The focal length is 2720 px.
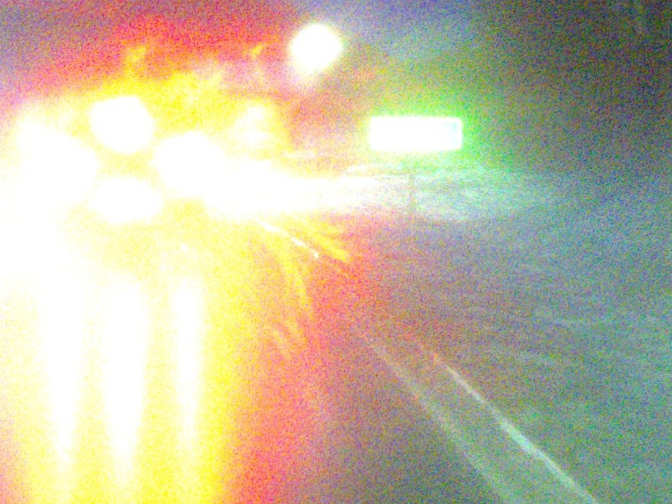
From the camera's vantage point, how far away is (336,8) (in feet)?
131

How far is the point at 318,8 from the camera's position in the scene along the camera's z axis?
131 ft

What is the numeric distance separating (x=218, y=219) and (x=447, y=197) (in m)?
3.79

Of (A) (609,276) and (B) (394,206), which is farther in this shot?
(B) (394,206)

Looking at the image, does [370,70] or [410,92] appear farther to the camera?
[370,70]

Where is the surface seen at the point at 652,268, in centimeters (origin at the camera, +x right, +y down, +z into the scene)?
(305, 15, 2637)

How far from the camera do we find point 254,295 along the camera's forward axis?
32.0 meters

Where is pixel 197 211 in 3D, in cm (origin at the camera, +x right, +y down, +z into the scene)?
(-148, -44, 2919)

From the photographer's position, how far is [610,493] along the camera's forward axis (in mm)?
10724

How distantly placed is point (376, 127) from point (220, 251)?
3731mm

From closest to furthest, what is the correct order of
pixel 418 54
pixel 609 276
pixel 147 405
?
pixel 609 276 < pixel 147 405 < pixel 418 54

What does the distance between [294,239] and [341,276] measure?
72 centimetres

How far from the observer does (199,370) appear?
29154 mm

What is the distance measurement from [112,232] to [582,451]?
17.8 meters

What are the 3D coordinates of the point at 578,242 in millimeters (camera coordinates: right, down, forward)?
(2880, -115, 32399)

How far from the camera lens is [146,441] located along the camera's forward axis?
2920 centimetres

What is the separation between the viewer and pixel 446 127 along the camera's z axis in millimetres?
32017

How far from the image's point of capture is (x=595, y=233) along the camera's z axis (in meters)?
32.4

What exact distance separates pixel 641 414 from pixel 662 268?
12339 mm

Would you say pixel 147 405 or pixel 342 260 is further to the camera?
pixel 342 260

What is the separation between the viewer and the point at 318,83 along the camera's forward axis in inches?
1573

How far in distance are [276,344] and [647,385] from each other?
53.7 ft

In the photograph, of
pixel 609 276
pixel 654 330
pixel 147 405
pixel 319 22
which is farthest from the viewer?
pixel 319 22
